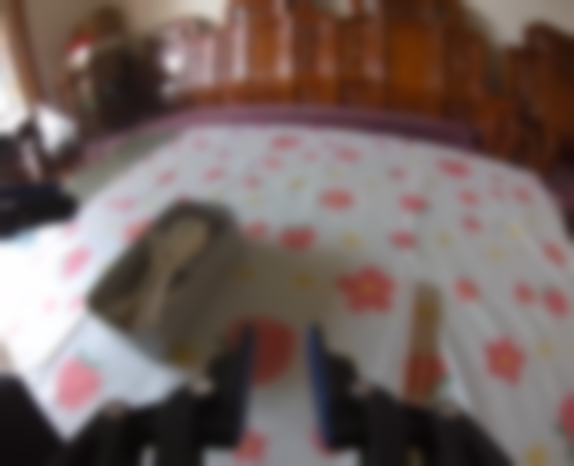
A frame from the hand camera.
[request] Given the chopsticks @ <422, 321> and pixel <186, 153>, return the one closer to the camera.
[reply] chopsticks @ <422, 321>
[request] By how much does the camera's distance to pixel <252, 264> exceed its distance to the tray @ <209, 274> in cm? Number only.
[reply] 5.1
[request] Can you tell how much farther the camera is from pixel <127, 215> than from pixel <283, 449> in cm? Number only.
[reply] 30.9
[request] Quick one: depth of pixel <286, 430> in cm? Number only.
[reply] 19.8
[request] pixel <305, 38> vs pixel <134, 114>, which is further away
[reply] pixel <134, 114>
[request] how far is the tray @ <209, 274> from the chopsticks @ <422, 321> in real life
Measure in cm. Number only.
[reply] 23.7
